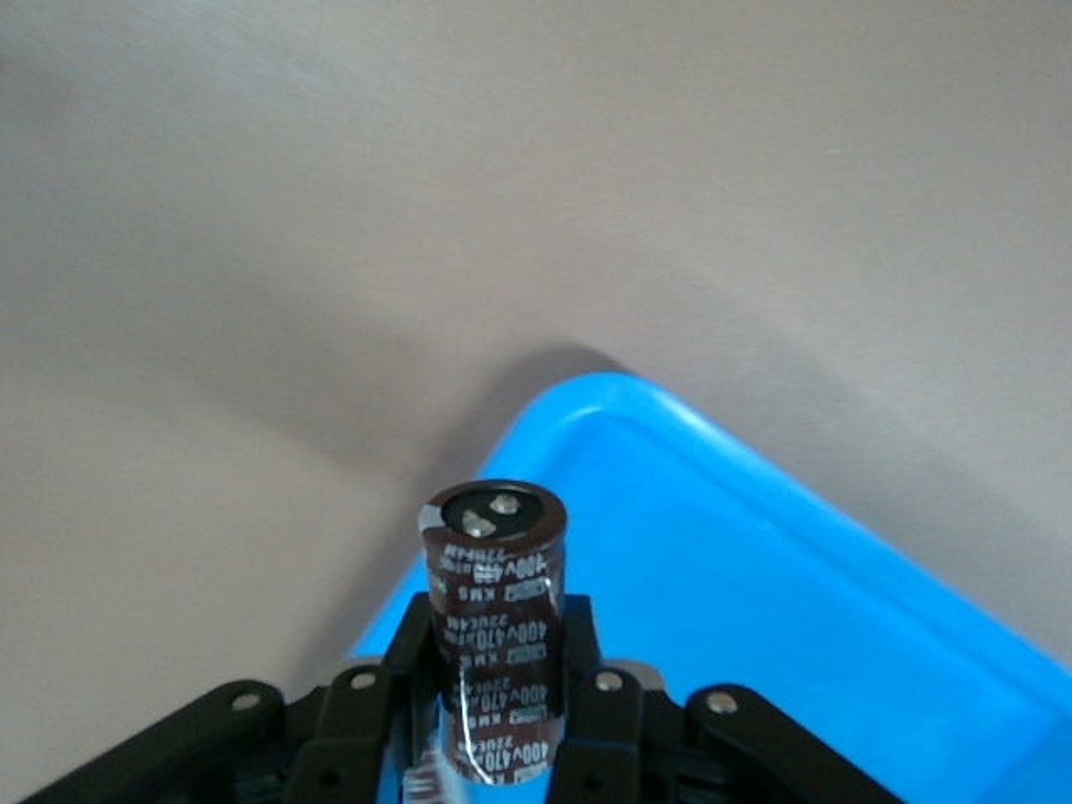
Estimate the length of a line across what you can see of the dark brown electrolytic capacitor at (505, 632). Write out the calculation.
Actual span ~ 2.5 cm
Edge pixels: (436, 632), (561, 632)
Apparent span = 561 - 436 = 125 px
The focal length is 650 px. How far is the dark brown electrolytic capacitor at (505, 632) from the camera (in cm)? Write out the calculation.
Depth = focal length * actual span / apparent span = 650 * 2.5 / 125 = 13.0 cm
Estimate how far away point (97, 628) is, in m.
0.279
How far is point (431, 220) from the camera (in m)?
0.241
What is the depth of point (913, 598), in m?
0.253
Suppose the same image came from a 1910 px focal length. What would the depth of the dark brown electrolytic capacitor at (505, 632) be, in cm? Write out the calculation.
Depth = focal length * actual span / apparent span = 1910 * 2.5 / 125 = 38.2 cm
